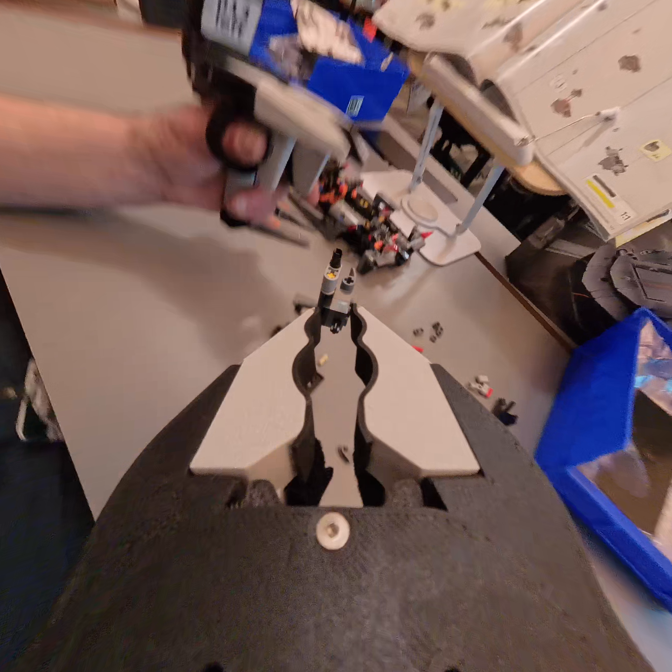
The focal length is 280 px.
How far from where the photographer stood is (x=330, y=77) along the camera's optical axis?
0.492m

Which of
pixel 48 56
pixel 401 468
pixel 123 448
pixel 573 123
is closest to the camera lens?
pixel 401 468

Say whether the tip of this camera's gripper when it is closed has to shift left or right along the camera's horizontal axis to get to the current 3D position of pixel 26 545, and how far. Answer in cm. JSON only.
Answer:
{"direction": "left", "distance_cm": 23.1}

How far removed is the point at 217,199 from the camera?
10.38 inches

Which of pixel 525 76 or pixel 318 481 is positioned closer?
pixel 318 481

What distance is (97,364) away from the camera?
222mm

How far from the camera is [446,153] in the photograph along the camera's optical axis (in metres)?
2.209

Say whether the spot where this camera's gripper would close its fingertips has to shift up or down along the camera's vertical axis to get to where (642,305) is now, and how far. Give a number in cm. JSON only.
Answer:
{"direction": "up", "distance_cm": 2.8}

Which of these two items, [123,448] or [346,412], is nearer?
[123,448]

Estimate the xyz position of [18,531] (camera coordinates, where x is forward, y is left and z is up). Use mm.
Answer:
(210, 236, -146)

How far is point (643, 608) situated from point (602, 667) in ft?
1.388

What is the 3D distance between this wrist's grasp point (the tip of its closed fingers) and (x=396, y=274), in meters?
0.278

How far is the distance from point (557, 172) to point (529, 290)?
219 mm

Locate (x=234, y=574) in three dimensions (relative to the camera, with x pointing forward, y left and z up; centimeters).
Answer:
(4.4, 1.6, -3.7)

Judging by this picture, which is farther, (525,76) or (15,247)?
(525,76)

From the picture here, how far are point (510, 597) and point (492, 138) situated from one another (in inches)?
17.65

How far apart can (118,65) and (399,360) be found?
652 mm

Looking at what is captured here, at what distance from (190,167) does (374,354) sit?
0.761 ft

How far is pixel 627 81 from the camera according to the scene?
300 millimetres

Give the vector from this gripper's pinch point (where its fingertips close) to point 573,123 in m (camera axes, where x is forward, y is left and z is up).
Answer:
(0.153, -0.257, 0.216)

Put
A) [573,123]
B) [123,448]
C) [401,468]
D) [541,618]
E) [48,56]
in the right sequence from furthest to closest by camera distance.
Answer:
[48,56] > [573,123] > [123,448] > [401,468] > [541,618]

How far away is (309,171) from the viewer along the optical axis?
218mm

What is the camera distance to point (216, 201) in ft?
0.866

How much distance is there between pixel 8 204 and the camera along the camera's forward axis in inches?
9.72

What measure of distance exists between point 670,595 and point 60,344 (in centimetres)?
57.0

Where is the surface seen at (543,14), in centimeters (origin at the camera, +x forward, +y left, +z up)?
(32.6, -24.0, 37.2)

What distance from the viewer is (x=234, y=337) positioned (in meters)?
0.274
